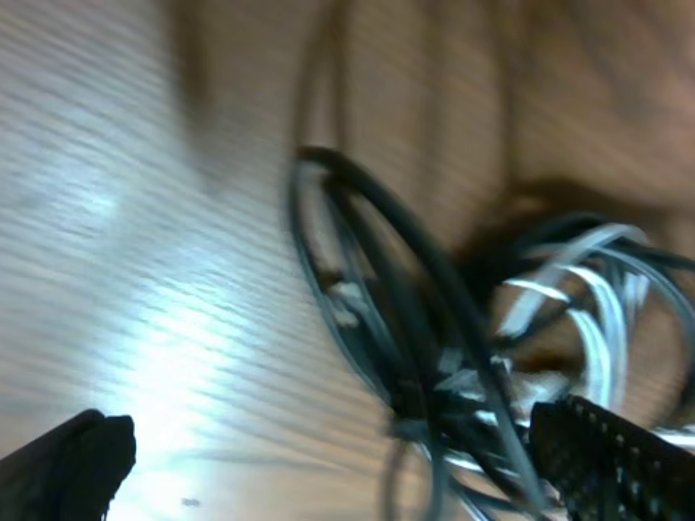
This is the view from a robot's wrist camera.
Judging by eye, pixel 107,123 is 12.8 cm from the camera.
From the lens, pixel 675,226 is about 18.2 cm away.
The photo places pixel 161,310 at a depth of 15.9 cm.
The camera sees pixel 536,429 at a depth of 9.7 cm.
